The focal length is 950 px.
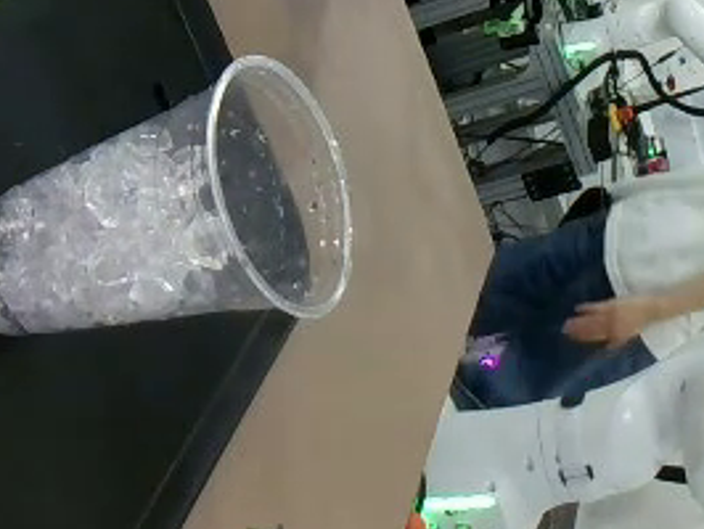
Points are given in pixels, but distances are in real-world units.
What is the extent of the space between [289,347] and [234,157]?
0.272 meters

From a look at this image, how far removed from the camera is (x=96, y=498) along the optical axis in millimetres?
422

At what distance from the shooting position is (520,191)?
2.698 m

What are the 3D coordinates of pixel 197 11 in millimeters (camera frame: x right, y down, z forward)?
(-99, -153, 569)

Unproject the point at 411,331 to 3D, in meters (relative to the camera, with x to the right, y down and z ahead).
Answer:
(0.048, 0.056, 0.790)

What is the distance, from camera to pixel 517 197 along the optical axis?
2703 mm

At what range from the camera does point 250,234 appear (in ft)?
1.198

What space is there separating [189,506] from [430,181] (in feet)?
1.693

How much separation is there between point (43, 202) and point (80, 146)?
0.121 metres

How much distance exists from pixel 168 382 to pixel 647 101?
2.741m

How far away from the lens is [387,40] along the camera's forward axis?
2.915 feet

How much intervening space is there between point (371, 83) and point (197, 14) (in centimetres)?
28.4

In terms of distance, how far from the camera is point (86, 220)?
1.091 feet

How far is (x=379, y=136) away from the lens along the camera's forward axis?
0.818 meters

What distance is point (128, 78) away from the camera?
50.7 cm

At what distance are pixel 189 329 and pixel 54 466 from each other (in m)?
0.132

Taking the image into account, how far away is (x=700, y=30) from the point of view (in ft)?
7.580

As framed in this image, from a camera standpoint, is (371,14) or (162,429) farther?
(371,14)

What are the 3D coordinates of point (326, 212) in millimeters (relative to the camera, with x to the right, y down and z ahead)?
(-10, -20, 365)
